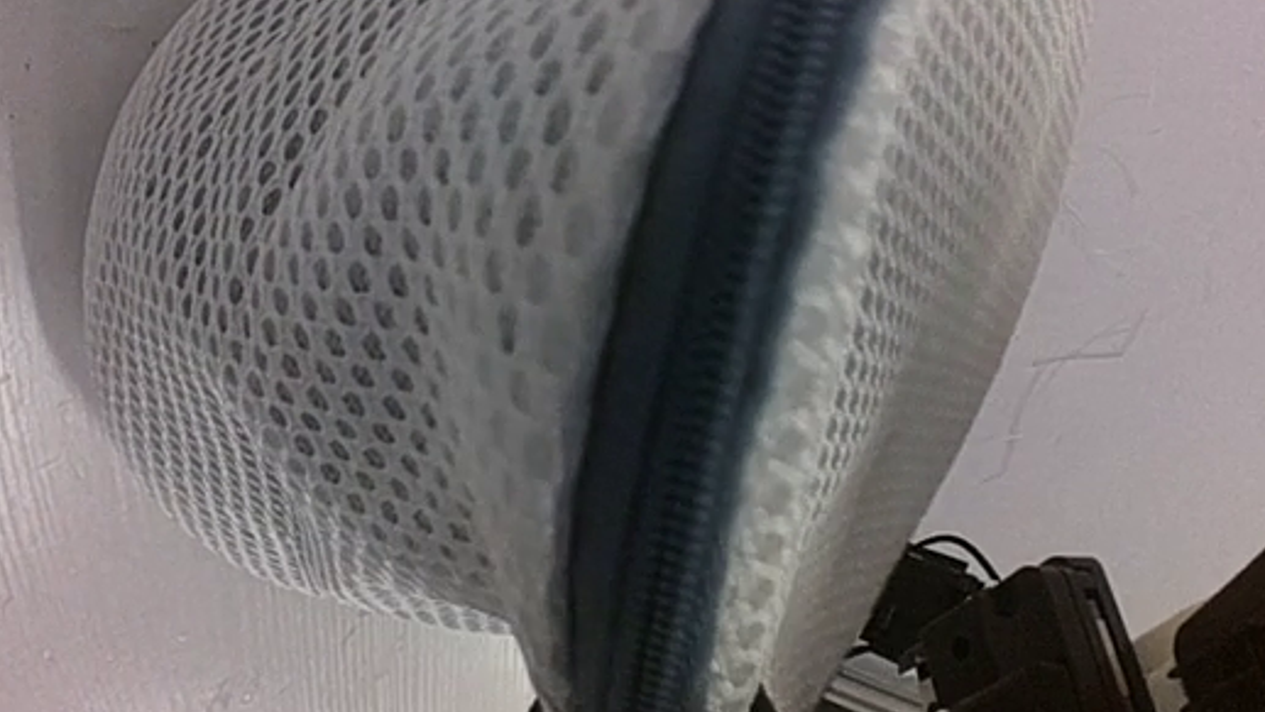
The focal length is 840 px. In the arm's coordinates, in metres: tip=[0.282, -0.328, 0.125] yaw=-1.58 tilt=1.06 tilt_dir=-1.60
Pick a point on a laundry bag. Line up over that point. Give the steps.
Laundry bag: at (363, 331)
Where the gripper would land: (142, 379)
Offset right in the image ≈ -0.007 m (as if seen from straight overhead; perspective puts the point's pixel right of the landing spot)
Offset up in the image ≈ 0.046 m
Image right, in the arm's axes = (cos(yaw), sin(yaw)) = (cos(-1.58), sin(-1.58)) = (-0.009, -1.000)
Image up, in the arm's axes = (-sin(yaw), cos(yaw)) = (1.000, -0.009)
Move = offset right * image right + offset up * image up = -0.007 * (-0.009, -1.000) + 0.046 * (1.000, -0.009) = (0.046, 0.007) m
Target = tip + move = (0.282, -0.328) + (0.046, 0.007) = (0.328, -0.321) m
Distance to move = sqrt(0.046^2 + 0.007^2) = 0.047 m
Lined up before the move (within 0.02 m)? 0.047 >= 0.02, so no
